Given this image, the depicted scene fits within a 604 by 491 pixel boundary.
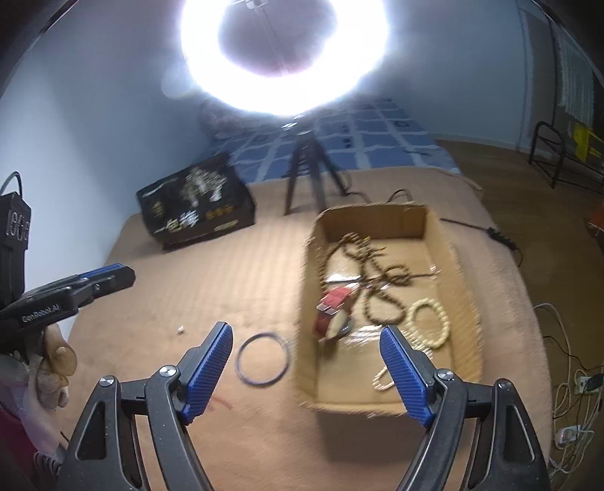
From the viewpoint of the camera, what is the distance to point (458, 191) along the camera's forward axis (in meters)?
0.40

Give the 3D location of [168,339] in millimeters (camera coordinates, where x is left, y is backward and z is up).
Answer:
(217, -312, -123)

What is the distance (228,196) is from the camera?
1.327 feet

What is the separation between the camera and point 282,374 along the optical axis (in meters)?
0.25

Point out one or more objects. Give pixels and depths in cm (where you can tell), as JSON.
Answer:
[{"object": "tiny white bead", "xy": [180, 331], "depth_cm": 31.6}, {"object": "thin dark circular bangle", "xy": [262, 359]}, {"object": "shallow rectangular cardboard box", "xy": [438, 227], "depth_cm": 26.8}]

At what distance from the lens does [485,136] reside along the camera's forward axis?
3.832ft

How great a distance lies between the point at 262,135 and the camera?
2.933ft

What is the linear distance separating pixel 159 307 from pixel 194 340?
0.395ft

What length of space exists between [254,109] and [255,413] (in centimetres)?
39.5

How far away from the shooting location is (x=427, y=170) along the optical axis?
46.7cm

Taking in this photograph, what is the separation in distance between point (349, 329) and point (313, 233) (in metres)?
0.13

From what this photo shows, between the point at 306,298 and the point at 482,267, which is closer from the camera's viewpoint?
the point at 306,298

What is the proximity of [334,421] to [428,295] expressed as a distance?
0.19 meters

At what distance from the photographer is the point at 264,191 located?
1.732ft

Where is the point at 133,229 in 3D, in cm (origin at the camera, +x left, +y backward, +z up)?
(52.8, -57.5, 10.3)

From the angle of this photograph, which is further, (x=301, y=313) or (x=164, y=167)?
(x=164, y=167)

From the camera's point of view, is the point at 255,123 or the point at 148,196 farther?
the point at 255,123

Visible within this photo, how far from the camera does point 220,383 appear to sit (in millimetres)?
254
